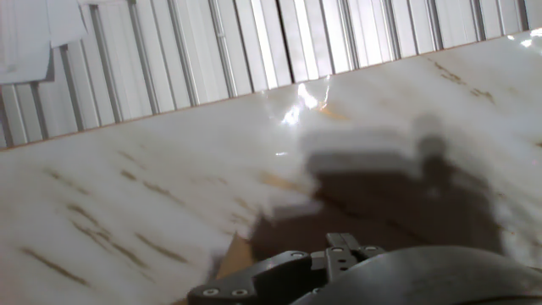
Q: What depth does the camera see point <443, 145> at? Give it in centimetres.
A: 41.6 cm
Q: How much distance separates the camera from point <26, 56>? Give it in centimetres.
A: 43.9 cm
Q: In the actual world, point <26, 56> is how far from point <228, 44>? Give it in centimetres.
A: 23.3 cm
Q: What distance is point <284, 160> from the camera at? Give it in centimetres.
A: 42.9 cm
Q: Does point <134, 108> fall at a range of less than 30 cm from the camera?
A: no
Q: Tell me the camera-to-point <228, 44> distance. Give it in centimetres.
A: 42.6 cm
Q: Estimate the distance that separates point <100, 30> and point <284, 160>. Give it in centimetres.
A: 25.5 cm
